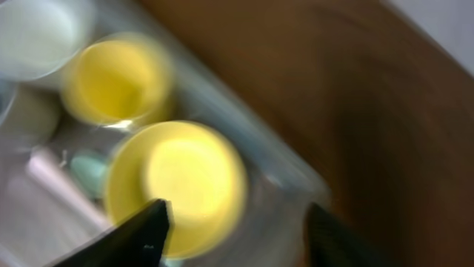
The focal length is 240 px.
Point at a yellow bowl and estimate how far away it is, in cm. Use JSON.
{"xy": [115, 92], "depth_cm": 22.5}
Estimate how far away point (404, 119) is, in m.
0.329
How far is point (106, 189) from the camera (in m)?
0.211
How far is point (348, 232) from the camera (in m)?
0.068
